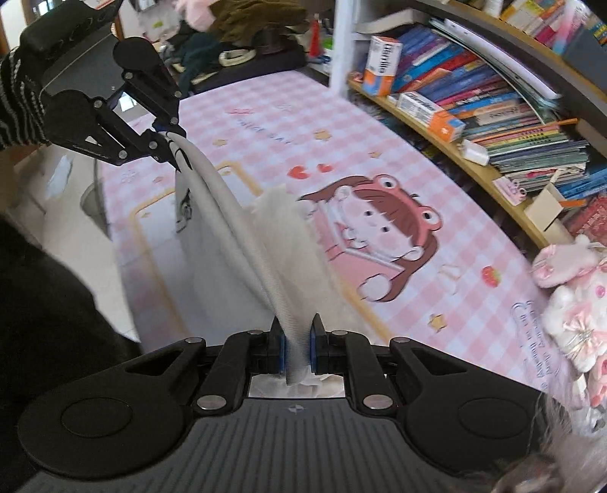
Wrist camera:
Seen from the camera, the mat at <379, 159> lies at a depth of 494 millimeters.
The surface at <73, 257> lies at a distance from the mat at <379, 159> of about 1537 millimeters.
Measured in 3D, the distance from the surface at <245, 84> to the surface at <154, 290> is 595 millimeters.
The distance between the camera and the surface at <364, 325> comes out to 325 millimeters.
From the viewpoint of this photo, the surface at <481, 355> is 301 millimeters away.
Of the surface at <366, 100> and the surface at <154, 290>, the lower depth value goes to the surface at <154, 290>.
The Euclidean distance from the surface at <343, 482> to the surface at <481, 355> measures 376 millimeters.
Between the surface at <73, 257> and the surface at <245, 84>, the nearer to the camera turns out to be the surface at <245, 84>.
